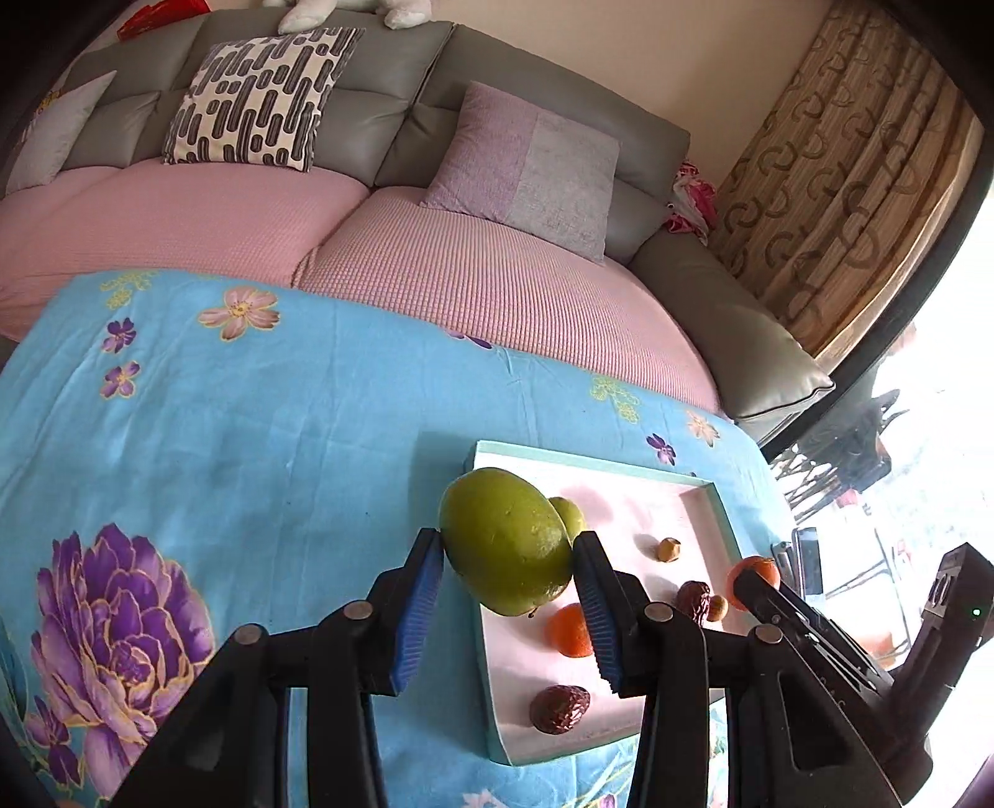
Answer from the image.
[request] Does a 2.5 centimetres opening suffice to grasp the smooth green oval mango seen at (507,541) across its width?
a: Yes
b: No
[reply] b
[request] In this image, which is closer: the smooth green oval mango seen at (507,541) or the shallow teal-rimmed white tray seen at (715,498)?
a: the smooth green oval mango
b: the shallow teal-rimmed white tray
[reply] a
